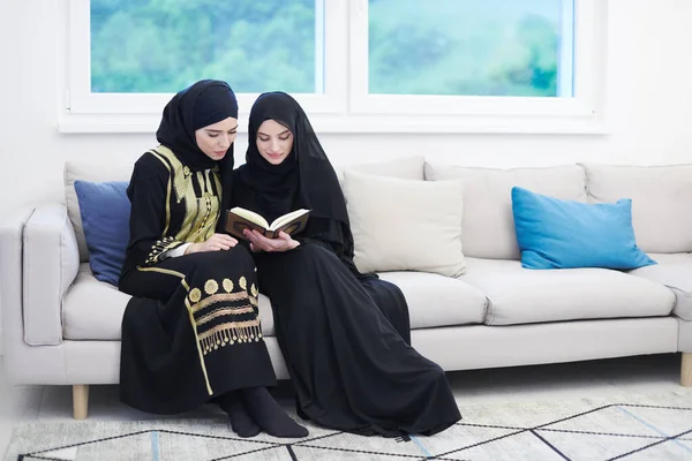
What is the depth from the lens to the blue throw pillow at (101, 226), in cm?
310.4
